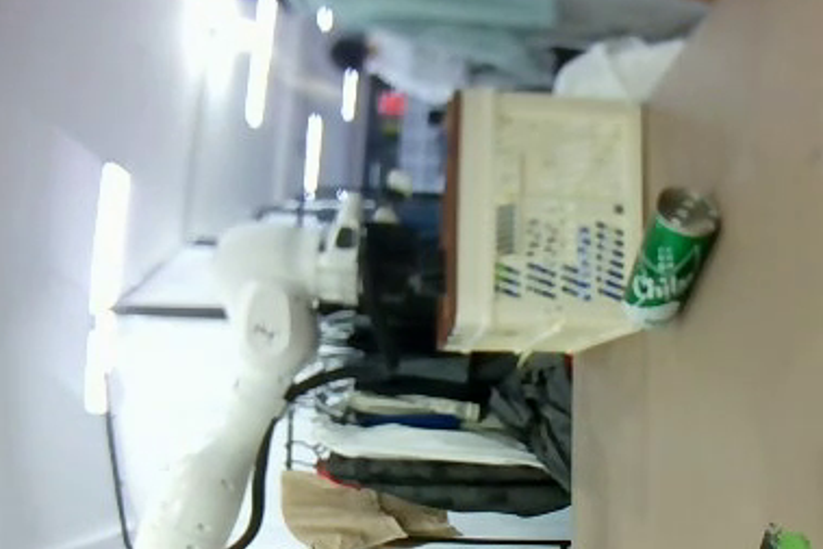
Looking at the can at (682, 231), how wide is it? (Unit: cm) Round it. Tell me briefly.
About 5 centimeters across.
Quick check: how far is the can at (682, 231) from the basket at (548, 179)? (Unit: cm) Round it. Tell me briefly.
Somewhere around 24 centimeters.
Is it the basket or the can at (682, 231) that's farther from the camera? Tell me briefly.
The basket, by depth.
